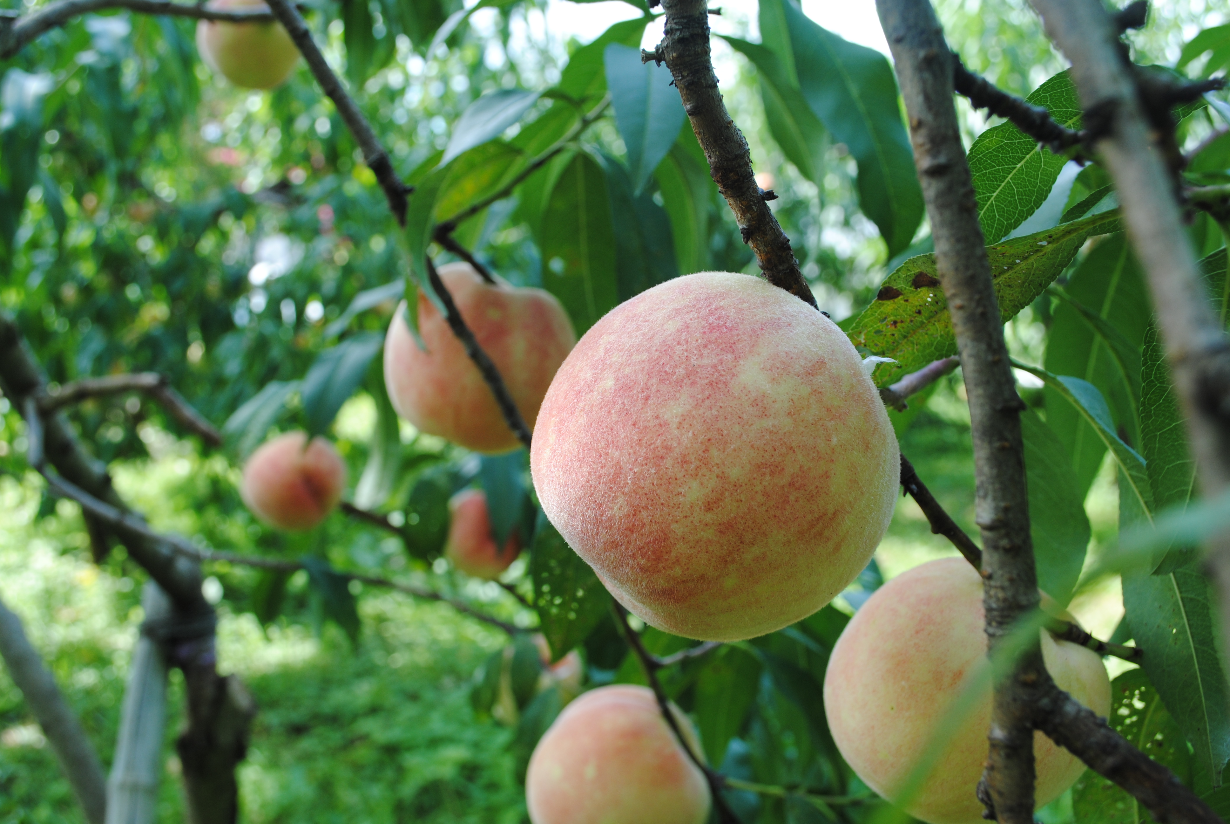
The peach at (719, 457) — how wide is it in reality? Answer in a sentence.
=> Width-wise, the peach at (719, 457) comes in at 7.5cm.
